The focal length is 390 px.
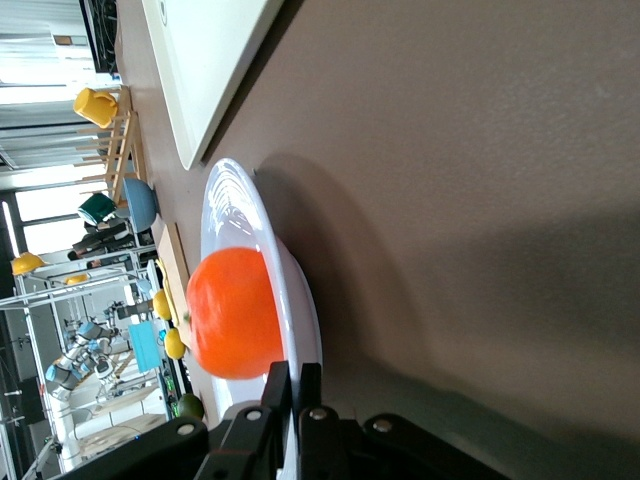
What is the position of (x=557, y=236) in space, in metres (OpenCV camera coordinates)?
(0.056, -0.001, 0.092)

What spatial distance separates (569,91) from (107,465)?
0.453ft

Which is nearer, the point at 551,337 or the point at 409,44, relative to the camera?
the point at 551,337

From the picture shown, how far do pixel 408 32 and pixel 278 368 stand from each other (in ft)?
0.417

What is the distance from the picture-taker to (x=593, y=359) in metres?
0.090

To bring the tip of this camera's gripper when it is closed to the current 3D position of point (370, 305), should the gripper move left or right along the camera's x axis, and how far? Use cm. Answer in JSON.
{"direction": "right", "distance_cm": 3.2}

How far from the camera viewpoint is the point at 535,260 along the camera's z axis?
9.8cm

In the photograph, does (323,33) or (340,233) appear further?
(340,233)

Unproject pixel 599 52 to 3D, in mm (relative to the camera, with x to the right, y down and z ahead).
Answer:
(55, -38, 76)

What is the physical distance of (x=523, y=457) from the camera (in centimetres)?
11.4

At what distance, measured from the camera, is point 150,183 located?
953 millimetres

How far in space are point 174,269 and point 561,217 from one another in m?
0.734

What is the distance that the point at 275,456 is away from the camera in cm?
12.2

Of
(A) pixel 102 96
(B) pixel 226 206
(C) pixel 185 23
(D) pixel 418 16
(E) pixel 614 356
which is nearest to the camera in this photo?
(E) pixel 614 356

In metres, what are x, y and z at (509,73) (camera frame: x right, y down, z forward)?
(0.045, -0.041, 0.093)

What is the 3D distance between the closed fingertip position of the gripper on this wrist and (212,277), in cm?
6.8

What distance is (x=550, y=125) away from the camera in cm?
8.7

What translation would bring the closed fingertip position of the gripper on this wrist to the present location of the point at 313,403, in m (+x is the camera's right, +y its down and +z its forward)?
(0.008, -0.006, -0.036)

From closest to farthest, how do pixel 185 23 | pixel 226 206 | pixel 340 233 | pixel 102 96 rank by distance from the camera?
pixel 340 233
pixel 226 206
pixel 185 23
pixel 102 96

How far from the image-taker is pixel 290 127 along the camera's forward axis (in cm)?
20.4

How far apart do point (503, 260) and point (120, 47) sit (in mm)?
1076

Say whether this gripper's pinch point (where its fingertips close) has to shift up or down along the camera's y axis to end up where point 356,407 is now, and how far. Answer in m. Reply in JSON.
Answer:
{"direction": "down", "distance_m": 0.028}

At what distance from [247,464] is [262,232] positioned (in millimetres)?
100

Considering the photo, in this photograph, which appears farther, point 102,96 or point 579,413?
point 102,96

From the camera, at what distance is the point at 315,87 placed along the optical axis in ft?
0.572

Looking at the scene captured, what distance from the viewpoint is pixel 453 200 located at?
0.386 ft

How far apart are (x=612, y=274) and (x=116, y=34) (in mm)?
1135
